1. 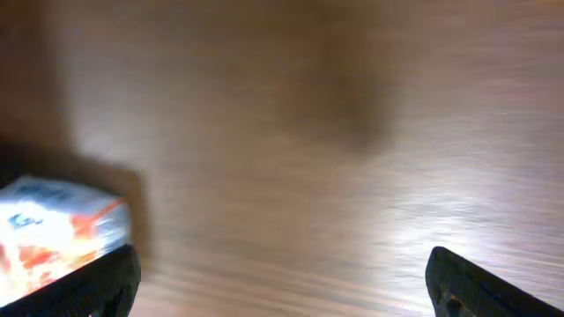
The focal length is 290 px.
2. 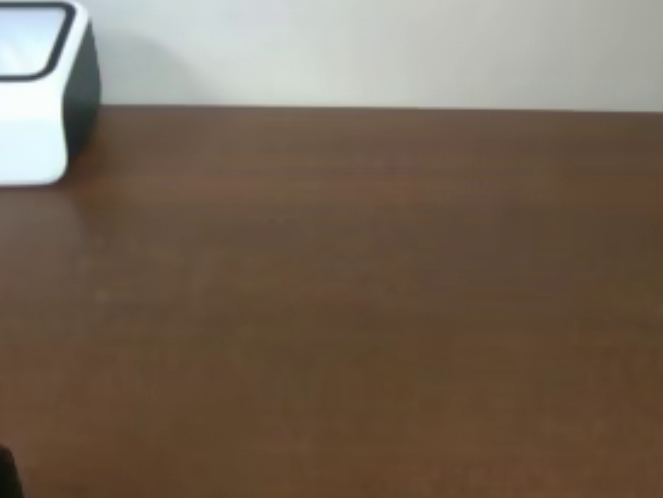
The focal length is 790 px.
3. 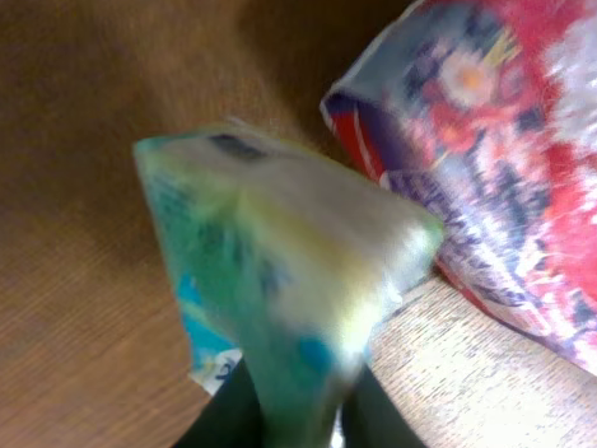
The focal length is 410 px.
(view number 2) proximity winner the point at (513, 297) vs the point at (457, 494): The point at (457, 494)
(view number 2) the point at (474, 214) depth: 49 centimeters
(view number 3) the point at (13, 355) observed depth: 14 centimeters
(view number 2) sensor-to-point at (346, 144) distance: 58 centimeters
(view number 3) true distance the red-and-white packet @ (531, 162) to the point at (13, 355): 18 centimeters
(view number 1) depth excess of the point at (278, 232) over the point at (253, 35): 4 centimeters
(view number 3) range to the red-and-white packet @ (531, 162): 11 centimeters
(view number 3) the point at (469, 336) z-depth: 19 centimeters
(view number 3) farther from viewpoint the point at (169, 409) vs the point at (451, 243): The point at (169, 409)
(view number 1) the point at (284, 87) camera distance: 11 centimeters
